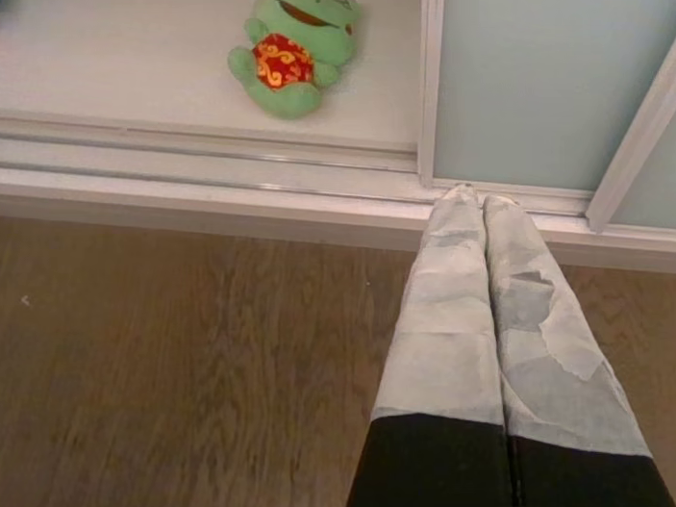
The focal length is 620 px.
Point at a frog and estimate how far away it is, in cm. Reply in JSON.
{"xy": [300, 23], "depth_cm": 71.9}
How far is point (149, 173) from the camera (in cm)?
72.4
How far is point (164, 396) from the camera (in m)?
0.681
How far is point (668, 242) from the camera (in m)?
0.714
